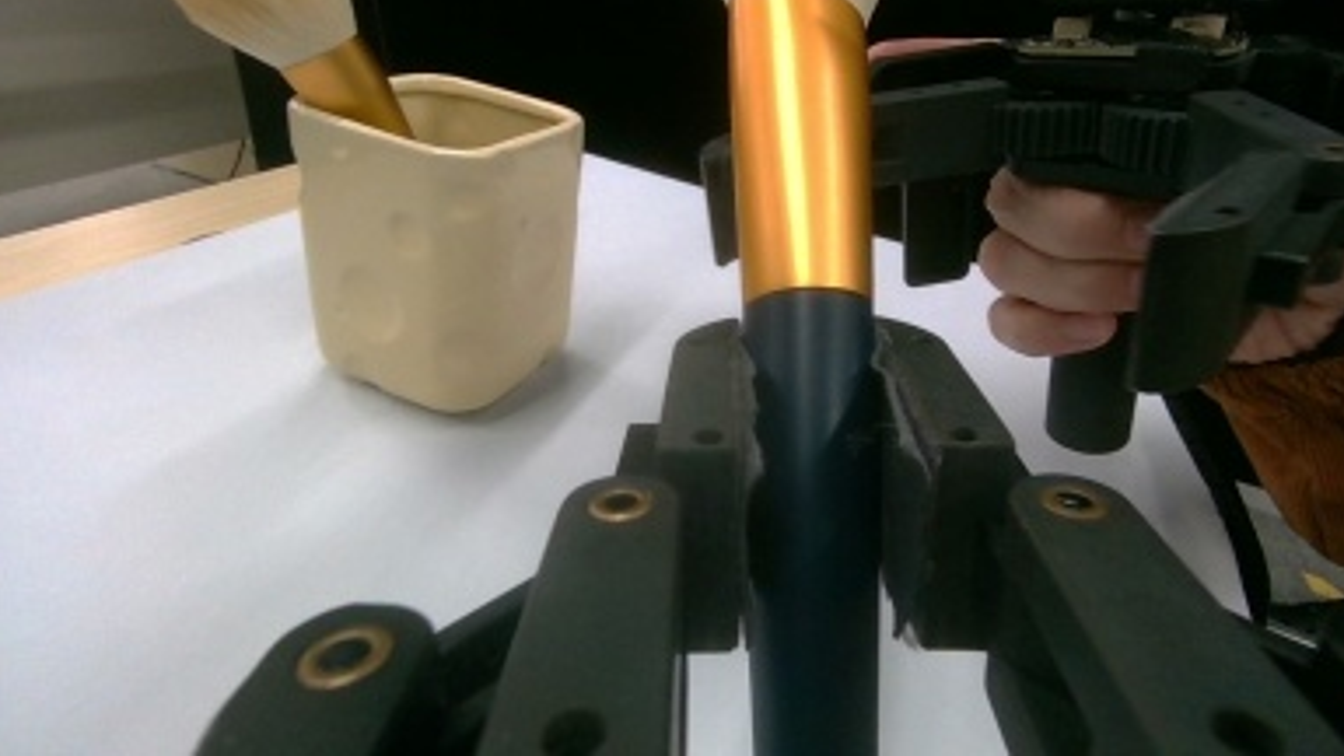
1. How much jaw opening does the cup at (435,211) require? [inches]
3.7 in or so.
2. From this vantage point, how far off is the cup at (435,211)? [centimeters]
Estimated at 24.9 cm.
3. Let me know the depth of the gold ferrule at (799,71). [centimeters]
Depth: 8.7 cm.
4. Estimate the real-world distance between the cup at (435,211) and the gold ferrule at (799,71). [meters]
I'd say 0.193 m.
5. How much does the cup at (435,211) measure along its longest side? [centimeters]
close to 13.7 cm
